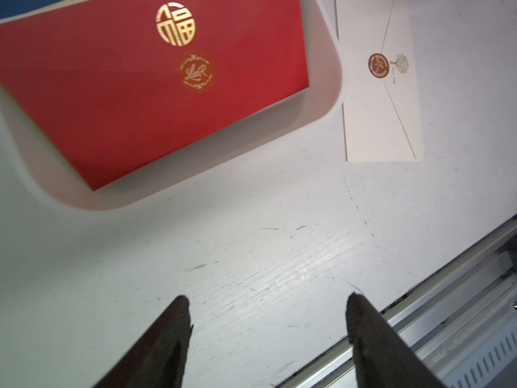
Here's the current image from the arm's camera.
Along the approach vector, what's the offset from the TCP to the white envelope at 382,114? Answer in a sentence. Ignoring sideways offset, the white envelope at 382,114 is ahead of the fingertips along the approach axis by 8.8 inches.
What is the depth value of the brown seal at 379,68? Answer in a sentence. The z-distance from the camera to the brown seal at 379,68 is 11.6 inches.
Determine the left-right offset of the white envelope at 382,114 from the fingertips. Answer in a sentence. The side-to-side move that centers the gripper on the white envelope at 382,114 is 5.1 inches to the right.
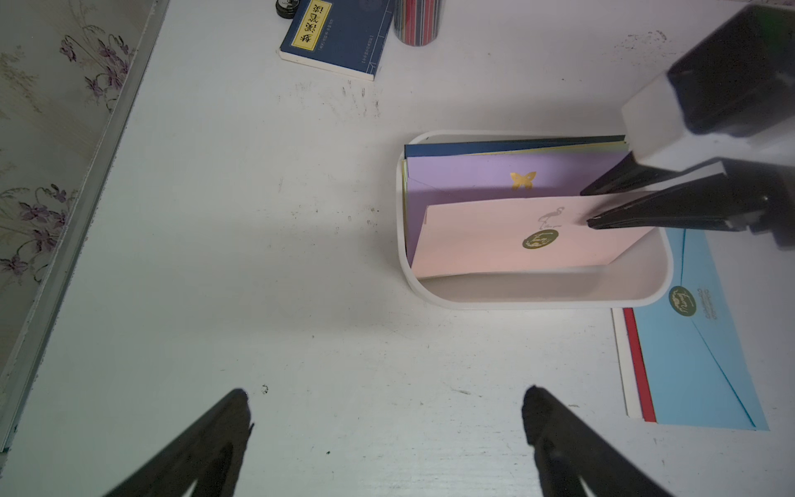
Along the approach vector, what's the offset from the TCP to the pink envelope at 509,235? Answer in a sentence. Ignoring sideways offset, the pink envelope at 509,235 is ahead of the fingertips along the approach axis by 5.7 inches.
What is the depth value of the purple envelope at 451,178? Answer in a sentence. The z-distance from the camera to the purple envelope at 451,178 is 9.5 inches.
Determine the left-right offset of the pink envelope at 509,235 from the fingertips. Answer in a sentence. The side-to-side move that centers the gripper on the pink envelope at 509,235 is 3.8 inches to the right.
